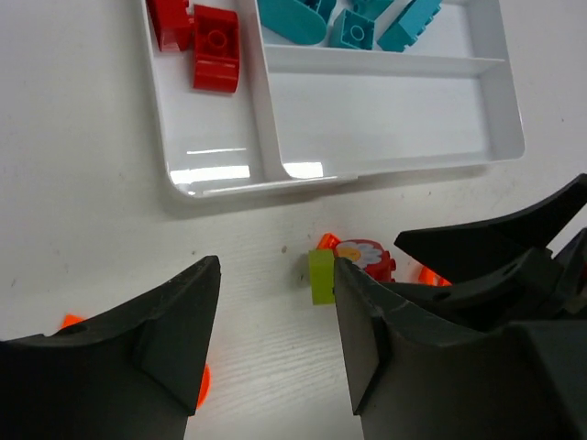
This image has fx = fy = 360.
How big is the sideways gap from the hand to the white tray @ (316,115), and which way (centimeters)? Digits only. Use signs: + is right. +2.5
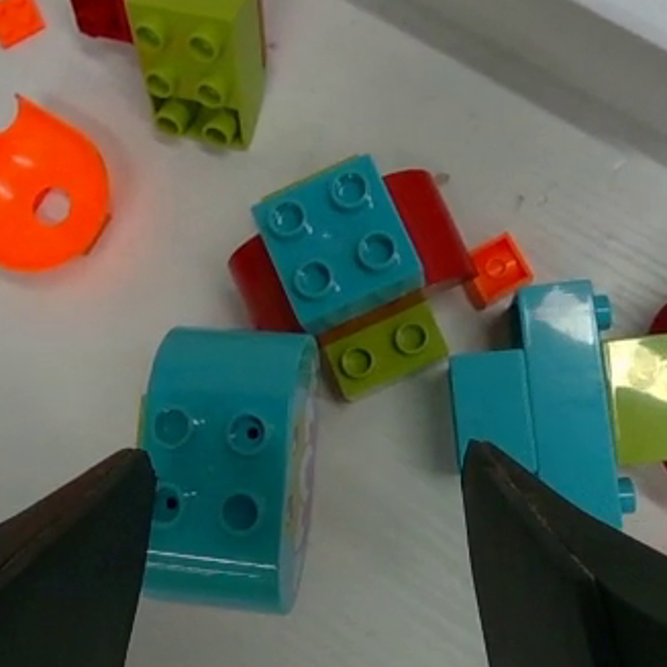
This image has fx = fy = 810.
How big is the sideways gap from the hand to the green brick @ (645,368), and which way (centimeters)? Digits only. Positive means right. +8.4
